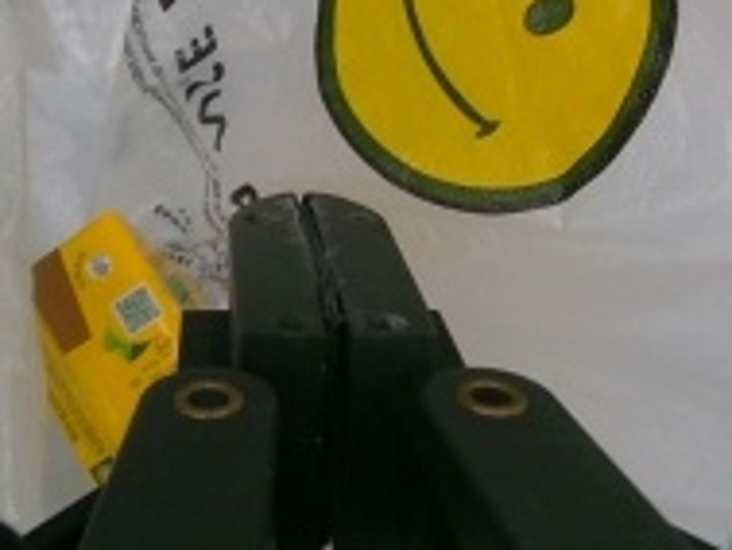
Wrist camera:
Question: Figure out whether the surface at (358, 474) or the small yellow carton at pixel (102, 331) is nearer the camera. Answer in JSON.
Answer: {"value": "surface at (358, 474)"}

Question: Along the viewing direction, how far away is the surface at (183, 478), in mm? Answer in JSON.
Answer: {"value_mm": 62}

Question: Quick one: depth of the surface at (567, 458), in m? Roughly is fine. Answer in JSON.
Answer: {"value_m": 0.07}

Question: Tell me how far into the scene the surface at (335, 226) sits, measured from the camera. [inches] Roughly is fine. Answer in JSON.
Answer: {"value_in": 4}

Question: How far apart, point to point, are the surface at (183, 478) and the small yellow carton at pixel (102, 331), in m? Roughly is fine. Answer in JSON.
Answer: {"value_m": 0.14}

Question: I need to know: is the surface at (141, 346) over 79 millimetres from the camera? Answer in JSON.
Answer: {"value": true}

